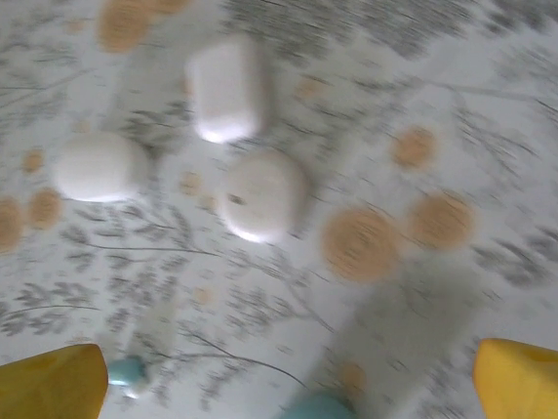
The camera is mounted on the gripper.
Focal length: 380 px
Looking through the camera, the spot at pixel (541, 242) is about 16.8 centimetres away.
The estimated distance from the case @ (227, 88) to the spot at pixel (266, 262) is 9.6 centimetres.
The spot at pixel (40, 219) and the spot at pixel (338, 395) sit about 23.1 centimetres from each other.
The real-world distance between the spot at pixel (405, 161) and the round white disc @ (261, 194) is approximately 7.5 centimetres.
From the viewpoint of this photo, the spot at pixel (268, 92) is 21.7 centimetres away.
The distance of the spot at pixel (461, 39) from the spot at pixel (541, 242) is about 10.6 centimetres.
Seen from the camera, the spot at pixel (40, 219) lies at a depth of 27.0 centimetres.
